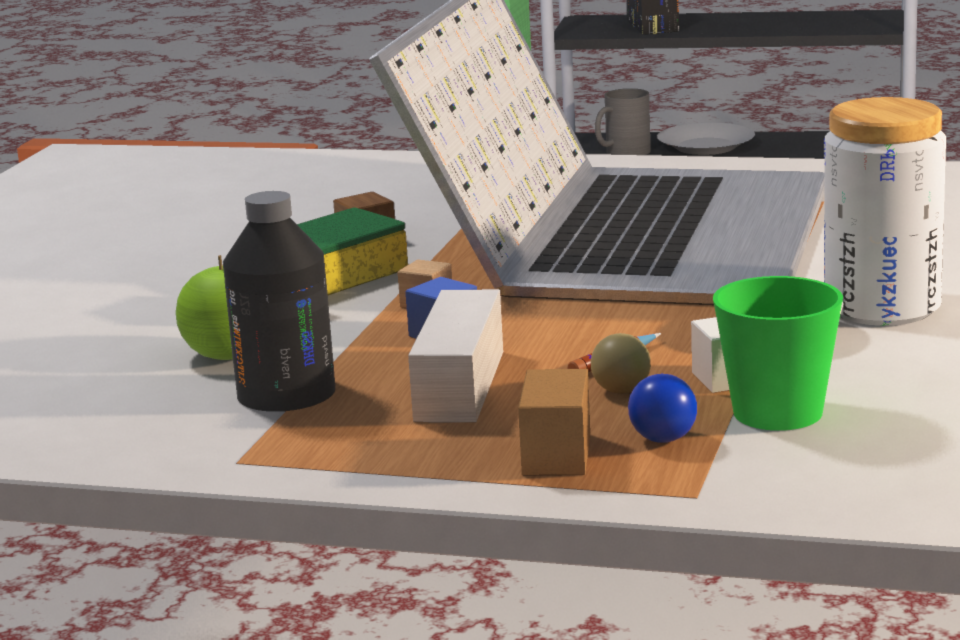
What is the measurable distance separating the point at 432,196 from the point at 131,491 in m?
0.62

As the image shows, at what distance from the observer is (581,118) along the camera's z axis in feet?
14.97

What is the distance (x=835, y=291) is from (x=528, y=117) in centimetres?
50.6

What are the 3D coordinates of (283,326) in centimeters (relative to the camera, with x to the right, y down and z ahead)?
(-12.9, 0.4, 127.3)

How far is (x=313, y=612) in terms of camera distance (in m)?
2.38

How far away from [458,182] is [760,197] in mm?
305

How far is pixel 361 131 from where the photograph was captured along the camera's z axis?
4.56 meters

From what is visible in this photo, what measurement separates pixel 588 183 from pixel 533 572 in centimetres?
85.3

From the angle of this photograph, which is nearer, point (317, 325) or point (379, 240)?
point (317, 325)

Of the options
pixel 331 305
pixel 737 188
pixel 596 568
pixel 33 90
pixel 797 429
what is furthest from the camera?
pixel 33 90

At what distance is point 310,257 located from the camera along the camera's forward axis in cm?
127.5

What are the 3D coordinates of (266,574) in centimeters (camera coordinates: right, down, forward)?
(-27.2, 32.5, 248.0)

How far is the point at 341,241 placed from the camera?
1.51 m

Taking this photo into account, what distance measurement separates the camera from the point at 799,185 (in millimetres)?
1673

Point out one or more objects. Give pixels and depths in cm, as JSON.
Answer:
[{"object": "ball", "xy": [620, 362], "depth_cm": 126.7}, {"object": "block", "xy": [456, 356], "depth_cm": 124.3}]

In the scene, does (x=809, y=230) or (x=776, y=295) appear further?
(x=809, y=230)

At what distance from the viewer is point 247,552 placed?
2.54 meters

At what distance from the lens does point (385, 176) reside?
1.82m
